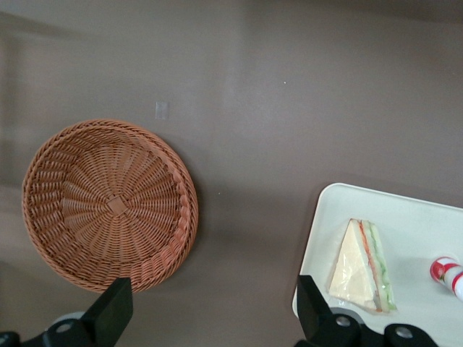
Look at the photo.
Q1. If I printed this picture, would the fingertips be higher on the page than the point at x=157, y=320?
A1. Yes.

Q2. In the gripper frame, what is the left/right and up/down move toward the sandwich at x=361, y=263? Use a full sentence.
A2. To line the gripper up with the sandwich at x=361, y=263 in its own frame, it should move 23 cm right and 14 cm down.

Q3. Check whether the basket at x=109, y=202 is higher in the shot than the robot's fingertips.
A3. Yes.

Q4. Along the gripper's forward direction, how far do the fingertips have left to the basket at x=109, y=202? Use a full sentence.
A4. Counting only the direction the gripper points, the basket at x=109, y=202 is ahead of the jaw tips by 33 cm.

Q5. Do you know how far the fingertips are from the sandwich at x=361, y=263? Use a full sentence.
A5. The sandwich at x=361, y=263 lies roughly 39 cm from the fingertips.

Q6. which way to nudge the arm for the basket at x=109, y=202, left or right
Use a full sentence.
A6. To reach the basket at x=109, y=202, the hand has to go left.

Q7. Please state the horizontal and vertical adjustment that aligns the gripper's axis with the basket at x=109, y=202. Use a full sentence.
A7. The alignment correction needed for the basket at x=109, y=202 in the tool frame is 21 cm left and 5 cm down.

